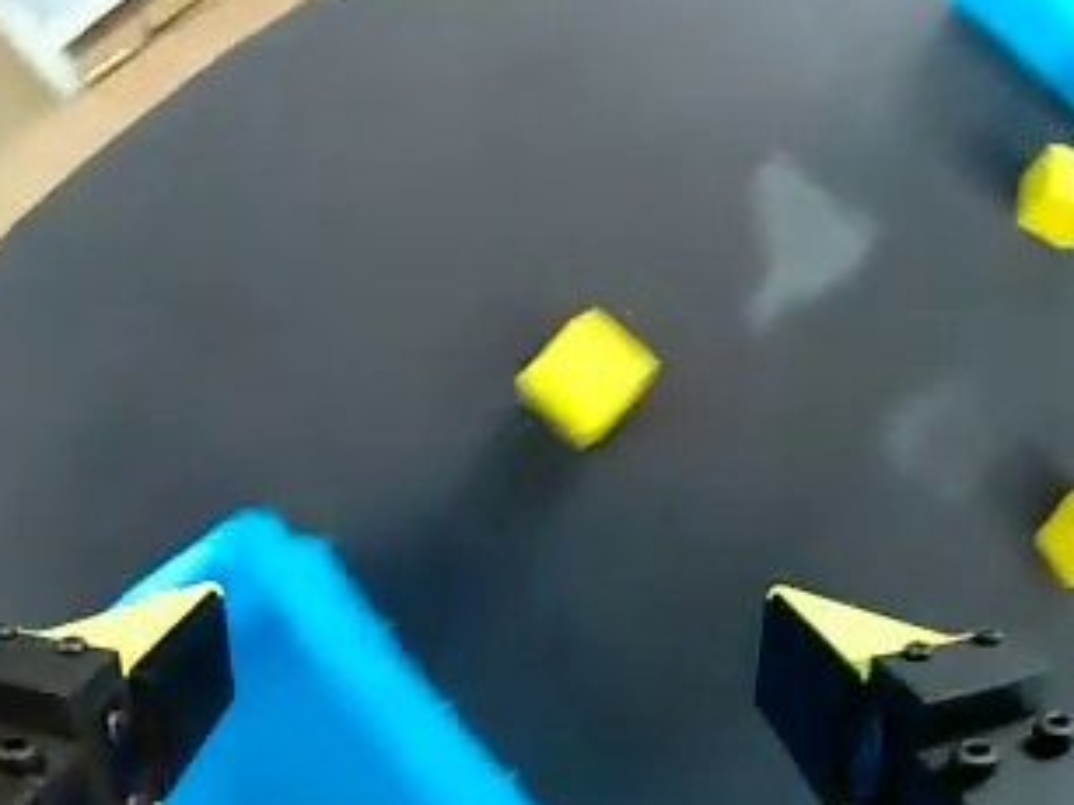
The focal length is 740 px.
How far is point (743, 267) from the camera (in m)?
0.276
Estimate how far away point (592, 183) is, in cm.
29.4
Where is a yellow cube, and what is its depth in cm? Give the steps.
Location: (592, 369)
Edges: (548, 417), (632, 333)
Span in the image = √((632 - 548)² + (417 - 333)²) = 119 px
True span ≈ 4.0 cm
Distance from the camera = focal length × true span / span in the image = 740 × 4.0 / 119 = 24.9 cm
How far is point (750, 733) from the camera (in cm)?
22.1
